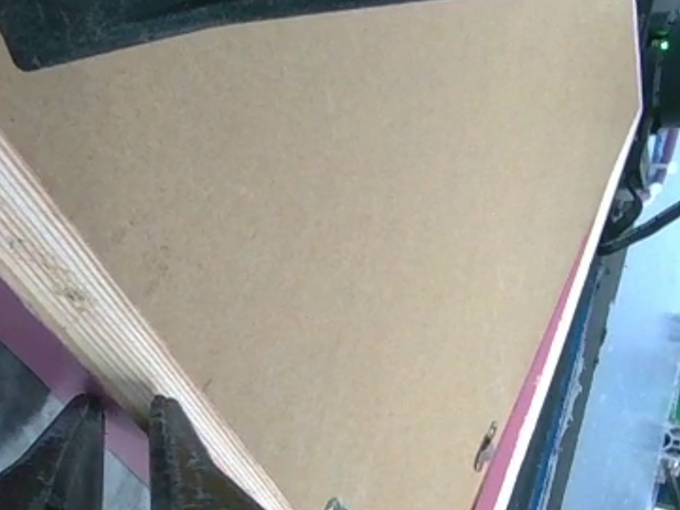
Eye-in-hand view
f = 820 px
(1) How far apart are the point at <340, 462> and the point at <336, 192> in real space, point to point? Use a full sentence.
Solution: Measured point to point, the point at <340, 462> and the point at <336, 192> are 77 millimetres apart.
(2) Which one is deeper in the image, the point at <422, 166> or the point at <336, 192>? Use a full sentence.
Solution: As for the point at <336, 192> and the point at <422, 166>, the farther away is the point at <422, 166>.
(3) How far into the scene is the point at <51, 266>, counting from the camera? Use a full sentence.
Solution: Relative to the camera, the point at <51, 266> sits at a depth of 119 millimetres.
(4) How far apart are the point at <377, 384> and the point at <51, 266> in real space, point to point? Use a full sentence.
Solution: The 3D distance between the point at <377, 384> and the point at <51, 266> comes to 147 millimetres.
